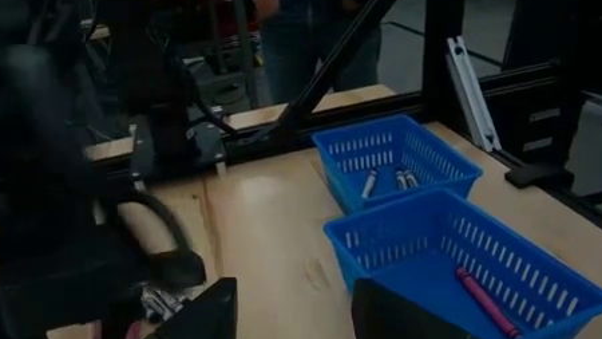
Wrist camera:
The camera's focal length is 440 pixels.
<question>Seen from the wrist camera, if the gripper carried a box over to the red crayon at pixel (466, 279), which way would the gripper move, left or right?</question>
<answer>Right</answer>
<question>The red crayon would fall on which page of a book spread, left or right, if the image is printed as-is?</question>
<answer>Right</answer>
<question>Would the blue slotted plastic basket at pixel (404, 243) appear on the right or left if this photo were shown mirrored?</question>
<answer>Left</answer>
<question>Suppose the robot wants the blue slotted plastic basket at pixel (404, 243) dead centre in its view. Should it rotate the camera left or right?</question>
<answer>Right</answer>
